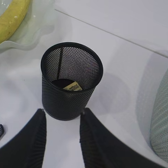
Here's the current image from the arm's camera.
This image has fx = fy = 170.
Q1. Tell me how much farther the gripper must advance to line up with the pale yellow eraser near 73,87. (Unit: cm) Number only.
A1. 17.1

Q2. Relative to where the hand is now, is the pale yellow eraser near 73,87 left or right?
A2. right

